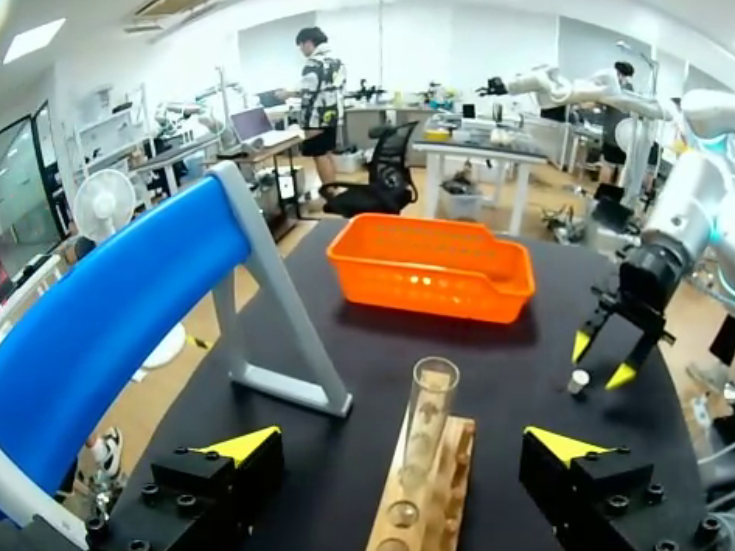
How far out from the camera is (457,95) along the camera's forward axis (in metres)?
3.662

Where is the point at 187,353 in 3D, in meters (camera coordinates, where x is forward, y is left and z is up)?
(1.552, 0.979, -0.386)

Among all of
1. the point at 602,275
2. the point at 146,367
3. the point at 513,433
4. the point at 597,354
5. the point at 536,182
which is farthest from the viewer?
the point at 536,182

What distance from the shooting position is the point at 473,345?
1.387 ft

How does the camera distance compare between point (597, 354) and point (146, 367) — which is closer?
point (597, 354)

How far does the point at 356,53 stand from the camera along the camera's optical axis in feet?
14.399

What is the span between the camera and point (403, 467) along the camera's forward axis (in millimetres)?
212

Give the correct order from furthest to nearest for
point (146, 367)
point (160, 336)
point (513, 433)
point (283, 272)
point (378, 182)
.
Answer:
point (378, 182), point (146, 367), point (513, 433), point (283, 272), point (160, 336)

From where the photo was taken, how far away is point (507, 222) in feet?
8.430

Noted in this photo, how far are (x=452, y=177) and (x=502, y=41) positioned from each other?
315.3 centimetres

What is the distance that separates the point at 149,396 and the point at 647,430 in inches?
72.11

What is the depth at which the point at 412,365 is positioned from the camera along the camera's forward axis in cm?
40.1

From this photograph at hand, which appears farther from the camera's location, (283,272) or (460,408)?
(460,408)

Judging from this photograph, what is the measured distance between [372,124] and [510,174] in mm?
1798

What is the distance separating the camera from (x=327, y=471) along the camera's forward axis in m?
0.289

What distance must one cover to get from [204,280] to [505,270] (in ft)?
1.575

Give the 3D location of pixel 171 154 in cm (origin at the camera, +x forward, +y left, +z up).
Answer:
(253.6, 182.9, 116.6)

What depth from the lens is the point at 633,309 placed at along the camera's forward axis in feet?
0.994

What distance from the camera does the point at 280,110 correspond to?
15.772 feet

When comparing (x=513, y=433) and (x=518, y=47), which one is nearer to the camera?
(x=513, y=433)

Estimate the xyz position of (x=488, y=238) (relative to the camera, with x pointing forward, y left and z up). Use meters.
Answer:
(0.522, -0.200, 0.065)

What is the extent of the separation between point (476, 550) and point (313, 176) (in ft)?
12.591

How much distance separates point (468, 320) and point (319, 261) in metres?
0.299
